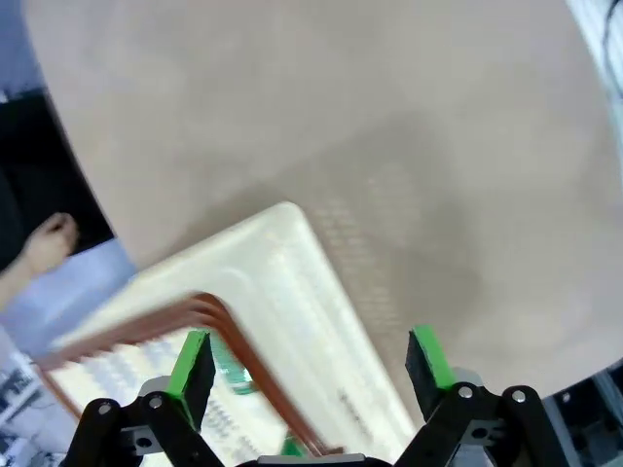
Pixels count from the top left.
From the viewpoint of this photo, point column 391, row 147 is 32.1cm away.
The actual distance between point column 86, row 32 and the bare desk at column 409, row 146 is close to 40.8cm.
Along the camera's viewing axis, point column 353, row 74 is 30.2cm out.
Relative to the camera, the bare desk at column 409, row 146 sits at a depth of 31.7cm.
Relative to the camera, point column 50, row 444 sits at a depth of 248.4cm.
The distance from the camera to the basket at column 293, row 282 comes out to 27.2cm.
